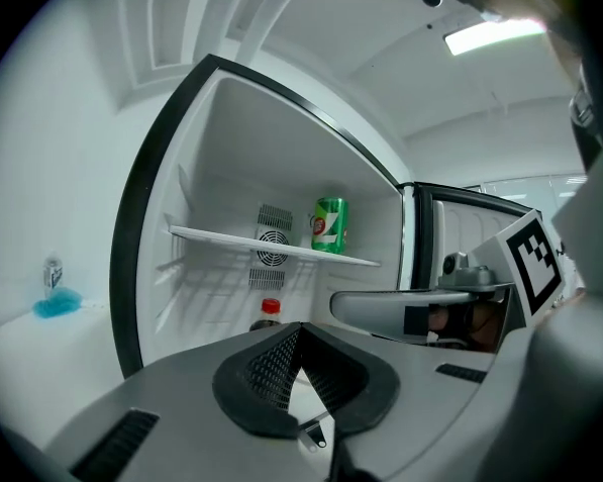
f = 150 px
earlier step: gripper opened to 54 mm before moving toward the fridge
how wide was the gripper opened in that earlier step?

it was opened to 54 mm.

Now determine: the spot at (x=435, y=274) or the spot at (x=277, y=109), which is farther from the camera?

the spot at (x=435, y=274)

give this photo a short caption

gripper facing an open mini fridge

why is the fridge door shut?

it isn't shut, the fridge is open and you can see inside.

Compute the norm of the vector from the drink bottle @ (x=269, y=311) to the spot at (x=289, y=131). In millimeters, please. Roughly is fine. Spell it out.

two hundred fifty-eight millimetres

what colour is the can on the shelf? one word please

green

